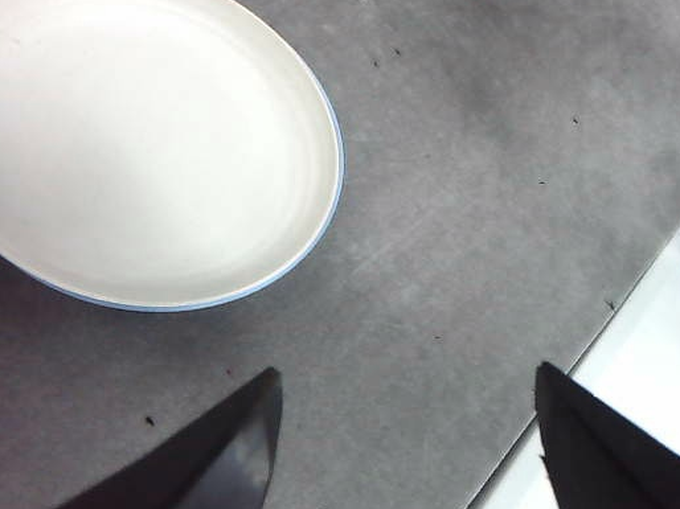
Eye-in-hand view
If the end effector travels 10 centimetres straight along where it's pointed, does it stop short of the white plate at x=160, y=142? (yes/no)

Yes

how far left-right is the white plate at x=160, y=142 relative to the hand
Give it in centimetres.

Just about 13.6 centimetres left.

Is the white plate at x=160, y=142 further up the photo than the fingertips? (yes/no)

Yes.

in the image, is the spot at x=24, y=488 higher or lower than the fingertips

In the image, the spot at x=24, y=488 appears lower than the fingertips.

